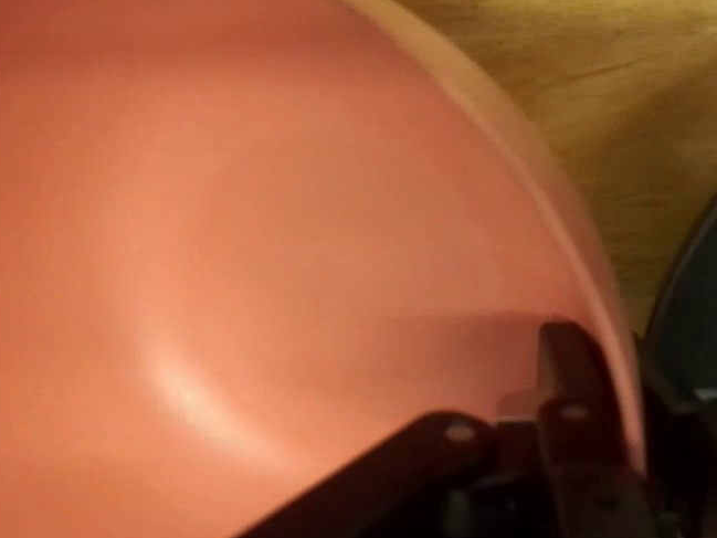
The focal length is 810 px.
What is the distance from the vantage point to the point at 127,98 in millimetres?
190

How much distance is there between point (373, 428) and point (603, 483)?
0.12 metres

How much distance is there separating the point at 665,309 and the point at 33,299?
150mm

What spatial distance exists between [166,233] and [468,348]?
3.22 inches

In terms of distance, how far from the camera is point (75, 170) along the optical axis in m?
0.20

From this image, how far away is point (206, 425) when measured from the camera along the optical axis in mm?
224

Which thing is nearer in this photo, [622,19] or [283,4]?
[283,4]

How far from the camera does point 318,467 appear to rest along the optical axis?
0.22 metres

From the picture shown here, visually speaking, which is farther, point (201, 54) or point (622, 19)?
point (622, 19)

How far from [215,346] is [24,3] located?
96mm

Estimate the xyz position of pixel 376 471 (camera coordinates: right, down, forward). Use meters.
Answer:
(0.003, 0.028, 0.110)

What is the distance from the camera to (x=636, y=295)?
0.23 metres

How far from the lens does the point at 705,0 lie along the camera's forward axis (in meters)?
0.20

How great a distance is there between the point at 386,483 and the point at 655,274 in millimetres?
147

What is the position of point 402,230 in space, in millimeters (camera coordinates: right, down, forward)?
(11, -9, 193)

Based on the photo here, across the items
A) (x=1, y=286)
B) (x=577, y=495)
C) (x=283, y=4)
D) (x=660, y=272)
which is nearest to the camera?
(x=577, y=495)

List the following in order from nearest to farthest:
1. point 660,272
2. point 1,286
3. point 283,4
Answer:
point 283,4, point 1,286, point 660,272

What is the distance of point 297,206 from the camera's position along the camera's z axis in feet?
0.66

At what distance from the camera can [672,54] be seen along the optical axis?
0.684 ft

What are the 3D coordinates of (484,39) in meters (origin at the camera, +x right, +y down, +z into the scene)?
(0.034, -0.062, 0.219)

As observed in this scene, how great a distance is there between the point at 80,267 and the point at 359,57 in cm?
9.2

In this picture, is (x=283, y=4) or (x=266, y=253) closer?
(x=283, y=4)

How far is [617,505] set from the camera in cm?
9.3
